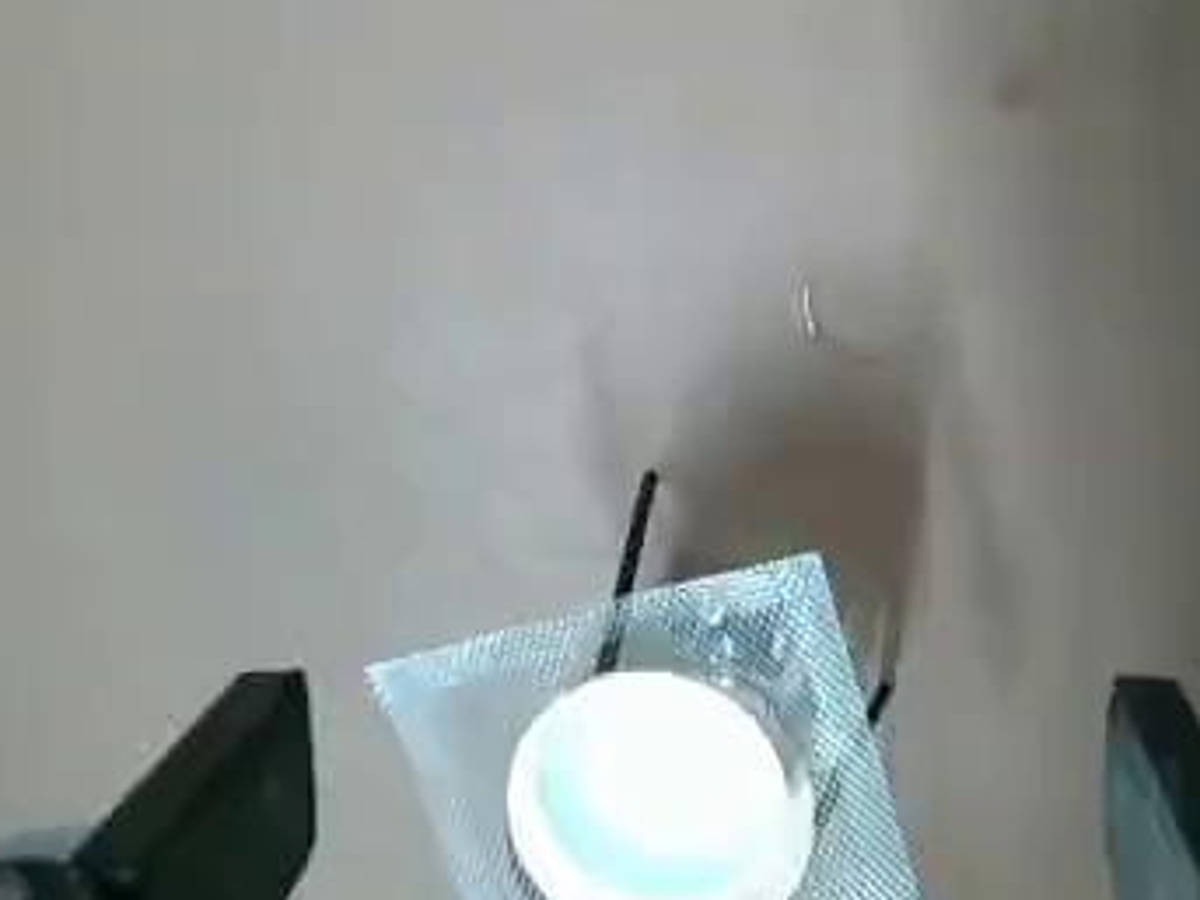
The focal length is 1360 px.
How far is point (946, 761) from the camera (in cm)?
49.7
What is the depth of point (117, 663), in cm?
52.0
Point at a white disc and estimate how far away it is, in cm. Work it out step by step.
Position in the image: (662, 824)
Endpoints: (509, 814), (809, 814)
Size in the image = 809 − 509 = 300 px
Physical size ≈ 8.2 cm
Depth = focal length × physical size / size in the image = 1360 × 8.2 / 300 = 37.2 cm
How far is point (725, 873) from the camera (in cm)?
35.2
